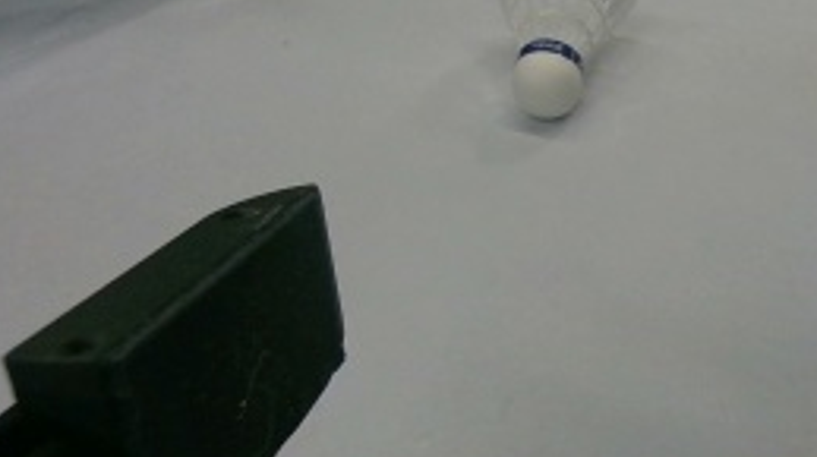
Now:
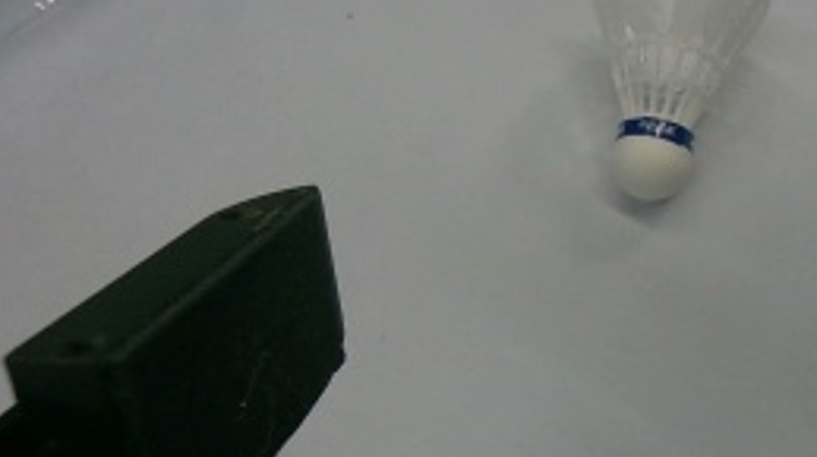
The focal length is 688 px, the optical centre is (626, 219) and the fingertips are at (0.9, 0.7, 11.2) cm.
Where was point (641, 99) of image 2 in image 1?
[536, 30]
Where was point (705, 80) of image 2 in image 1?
[588, 17]
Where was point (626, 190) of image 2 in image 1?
[527, 109]
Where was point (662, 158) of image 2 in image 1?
[556, 71]
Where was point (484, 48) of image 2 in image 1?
[402, 51]
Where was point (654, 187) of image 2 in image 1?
[552, 99]
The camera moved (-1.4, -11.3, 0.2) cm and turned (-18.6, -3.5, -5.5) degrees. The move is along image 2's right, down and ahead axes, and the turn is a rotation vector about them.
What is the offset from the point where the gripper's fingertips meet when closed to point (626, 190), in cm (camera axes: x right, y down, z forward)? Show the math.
In image 1: (527, 109)
Lens distortion: small
With the camera's turn undone = (527, 109) rotated by (18.6, 3.5, 5.5) degrees = (585, -148)
Disparity in y = -148 − 190 = -338 px
Pixels from centre = -148 − 219 = -367 px
Depth = (focal length × move down − pixels from centre × move ahead) ÷ disparity = (688 × (-11.3) − (-367) × 0.2) ÷ (-338) = (-7774.4 − (-73.4)) ÷ (-338) = -7701 ÷ (-338) = 22.8 cm
Right of the camera = (x − centre x) × depth ÷ focal length = (626 − 626) × 22.8 ÷ 688 = 0.0 cm
Down from the camera = (y − centre y) × depth ÷ focal length = (190 − 219) × 22.8 ÷ 688 = -1.0 cm
Offset = (right, down, depth) − fingertips = (0.0, -1.0, 22.8) − (0.9, 0.7, 11.2) = (-0.9, -1.7, 11.6) cm
Is that point where the fingertips would close? no
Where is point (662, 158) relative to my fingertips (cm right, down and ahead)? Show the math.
In image 1: (556, 71)
Lens distortion: small
With the camera's turn undone = (556, 71) rotated by (18.6, 3.5, 5.5) degrees = (620, -194)
Disparity in y = -194 − 158 = -352 px
Pixels from centre = -194 − 219 = -413 px
Depth = (focal length × move down − pixels from centre × move ahead) ÷ disparity = (688 × (-11.3) − (-413) × 0.2) ÷ (-352) = (-7774.4 − (-82.6)) ÷ (-352) = -7691.8 ÷ (-352) = 21.9 cm
Right of the camera = (x − centre x) × depth ÷ focal length = (662 − 626) × 21.9 ÷ 688 = 1.1 cm
Down from the camera = (y − centre y) × depth ÷ focal length = (158 − 219) × 21.9 ÷ 688 = -1.9 cm
Offset = (right, down, depth) − fingertips = (1.1, -1.9, 21.9) − (0.9, 0.7, 11.2) = (0.2, -2.6, 10.7) cm
Is that point where the fingertips would close? no
